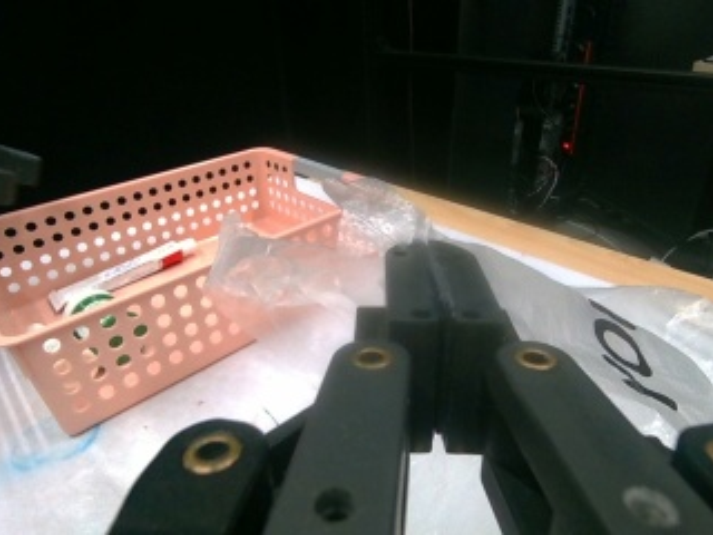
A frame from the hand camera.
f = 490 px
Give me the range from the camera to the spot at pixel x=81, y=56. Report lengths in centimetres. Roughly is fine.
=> 105cm
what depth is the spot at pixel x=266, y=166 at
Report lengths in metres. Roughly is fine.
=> 0.54m
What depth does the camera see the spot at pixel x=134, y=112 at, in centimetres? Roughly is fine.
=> 117cm
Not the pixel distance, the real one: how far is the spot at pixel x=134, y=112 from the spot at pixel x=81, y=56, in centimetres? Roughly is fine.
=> 15cm
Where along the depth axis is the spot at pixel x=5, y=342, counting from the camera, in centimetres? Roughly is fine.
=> 26cm
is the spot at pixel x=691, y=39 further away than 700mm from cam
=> yes
